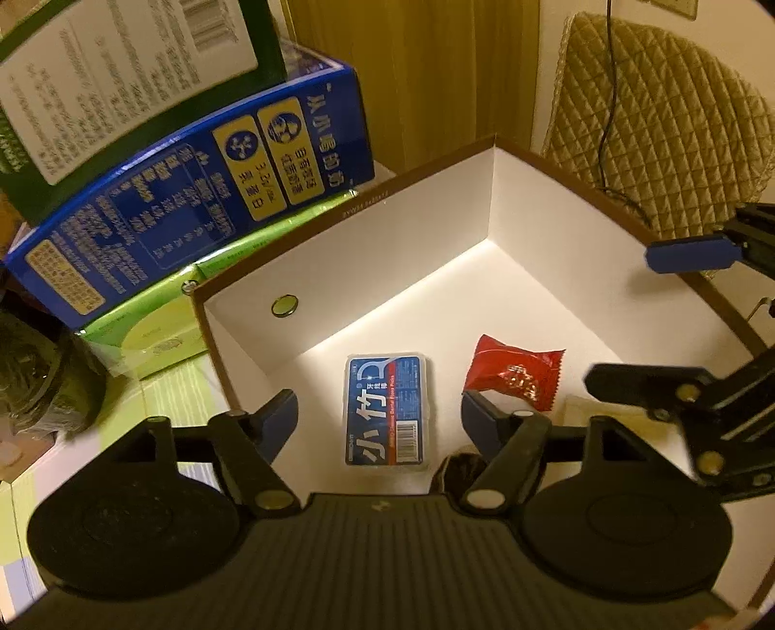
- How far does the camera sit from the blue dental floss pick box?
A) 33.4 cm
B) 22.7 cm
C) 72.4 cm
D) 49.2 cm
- B
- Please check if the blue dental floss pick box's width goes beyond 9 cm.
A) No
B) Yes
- A
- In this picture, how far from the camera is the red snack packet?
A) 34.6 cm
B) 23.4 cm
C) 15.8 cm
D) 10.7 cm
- B
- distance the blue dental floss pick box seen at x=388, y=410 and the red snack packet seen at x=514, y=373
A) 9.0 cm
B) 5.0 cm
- A
